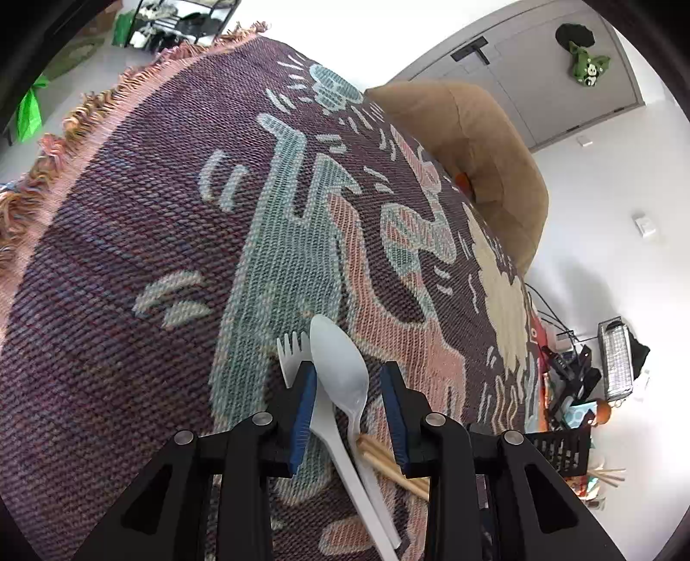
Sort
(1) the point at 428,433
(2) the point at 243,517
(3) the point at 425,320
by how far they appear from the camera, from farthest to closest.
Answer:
1. (3) the point at 425,320
2. (1) the point at 428,433
3. (2) the point at 243,517

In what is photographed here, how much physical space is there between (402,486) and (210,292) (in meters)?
0.155

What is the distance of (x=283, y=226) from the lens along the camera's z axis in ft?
0.437

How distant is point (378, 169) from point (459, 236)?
13.6cm

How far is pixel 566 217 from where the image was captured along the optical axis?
869 mm

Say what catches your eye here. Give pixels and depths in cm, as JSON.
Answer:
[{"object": "white plastic spoon", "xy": [341, 371], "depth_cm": 11.6}, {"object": "white fork", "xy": [290, 352], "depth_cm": 11.6}]

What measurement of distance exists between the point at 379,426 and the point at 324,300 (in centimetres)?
7.7

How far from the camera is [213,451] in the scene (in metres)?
0.062

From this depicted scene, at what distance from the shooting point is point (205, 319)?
96 mm

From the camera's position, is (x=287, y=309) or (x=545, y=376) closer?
(x=287, y=309)

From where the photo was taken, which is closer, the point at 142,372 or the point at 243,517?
the point at 243,517

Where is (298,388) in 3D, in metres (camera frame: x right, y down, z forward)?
(-0.018, 0.032, 0.091)

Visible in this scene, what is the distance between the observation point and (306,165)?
0.156 metres

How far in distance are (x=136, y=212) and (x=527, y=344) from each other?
0.535 m

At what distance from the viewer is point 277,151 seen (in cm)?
14.4

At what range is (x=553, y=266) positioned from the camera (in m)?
0.871

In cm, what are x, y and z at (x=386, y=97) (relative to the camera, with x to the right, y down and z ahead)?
(7.7, -40.1, 41.1)

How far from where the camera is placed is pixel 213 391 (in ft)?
0.297
